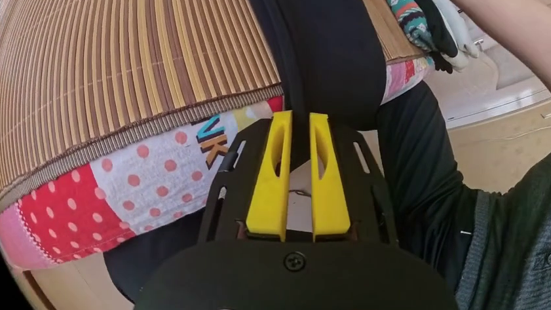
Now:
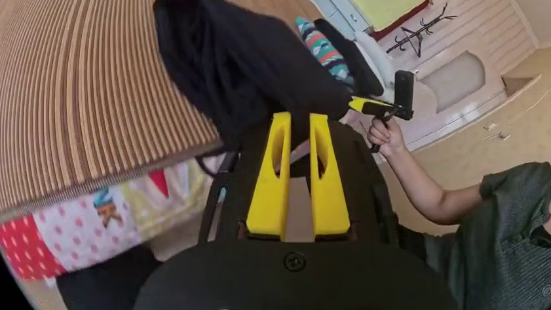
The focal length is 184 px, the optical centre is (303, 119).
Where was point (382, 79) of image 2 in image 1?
[456, 40]
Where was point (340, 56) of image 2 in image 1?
[419, 9]
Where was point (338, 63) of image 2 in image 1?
[418, 15]
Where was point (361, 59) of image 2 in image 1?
[438, 16]
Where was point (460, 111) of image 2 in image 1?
[517, 94]
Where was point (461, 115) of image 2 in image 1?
[517, 98]
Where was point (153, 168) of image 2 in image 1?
[271, 90]
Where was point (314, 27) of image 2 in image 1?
out of view
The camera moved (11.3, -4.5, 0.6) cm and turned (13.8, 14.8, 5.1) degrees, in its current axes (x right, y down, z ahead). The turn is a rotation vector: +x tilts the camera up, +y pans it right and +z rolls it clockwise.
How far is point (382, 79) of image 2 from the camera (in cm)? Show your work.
Same point in image 1: (456, 40)
Lens distortion: too large to triangulate
Depth by eye ≈ 106.6 cm
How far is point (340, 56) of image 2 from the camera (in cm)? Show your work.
Same point in image 1: (419, 9)
Lens distortion: too large to triangulate
Depth by eye ≈ 84.5 cm
